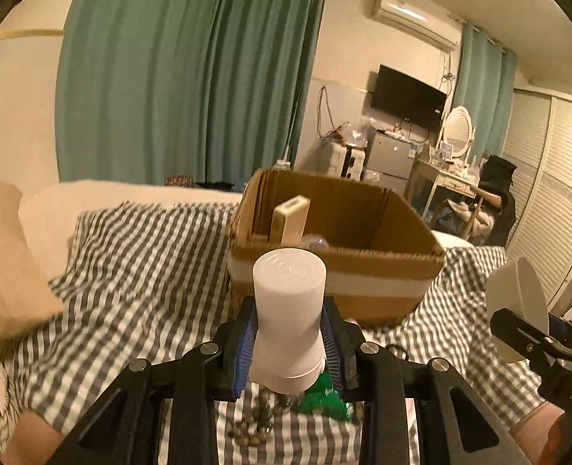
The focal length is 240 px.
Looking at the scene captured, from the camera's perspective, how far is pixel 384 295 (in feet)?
0.929

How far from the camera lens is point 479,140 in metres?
1.751

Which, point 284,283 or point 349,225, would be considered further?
point 349,225

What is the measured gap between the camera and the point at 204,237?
0.460m

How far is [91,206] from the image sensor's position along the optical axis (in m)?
0.477

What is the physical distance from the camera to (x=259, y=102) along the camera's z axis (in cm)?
192.5

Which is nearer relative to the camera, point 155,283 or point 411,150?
point 155,283

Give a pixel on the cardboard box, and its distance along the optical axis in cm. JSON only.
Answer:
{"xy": [336, 282], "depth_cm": 26.5}

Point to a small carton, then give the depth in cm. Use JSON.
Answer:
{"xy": [290, 220], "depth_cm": 39.0}

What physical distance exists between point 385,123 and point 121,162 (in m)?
2.028

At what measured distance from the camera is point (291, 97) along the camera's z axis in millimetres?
1866

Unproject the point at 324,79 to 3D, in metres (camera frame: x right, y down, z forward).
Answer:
(0.329, -1.333, 1.766)

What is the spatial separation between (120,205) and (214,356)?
601mm

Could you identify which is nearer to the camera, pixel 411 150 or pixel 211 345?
pixel 211 345

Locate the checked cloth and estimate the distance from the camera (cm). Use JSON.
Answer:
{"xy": [139, 271], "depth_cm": 32.5}

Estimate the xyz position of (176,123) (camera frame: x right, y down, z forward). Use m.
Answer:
(-0.832, -0.836, 1.564)

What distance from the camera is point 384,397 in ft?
0.166

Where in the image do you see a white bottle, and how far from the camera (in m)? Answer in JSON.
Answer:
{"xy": [289, 318], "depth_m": 0.095}

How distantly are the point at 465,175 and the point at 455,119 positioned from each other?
591mm

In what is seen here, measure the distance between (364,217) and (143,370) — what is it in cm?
46.8

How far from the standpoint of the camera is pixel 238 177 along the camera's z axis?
7.450 ft
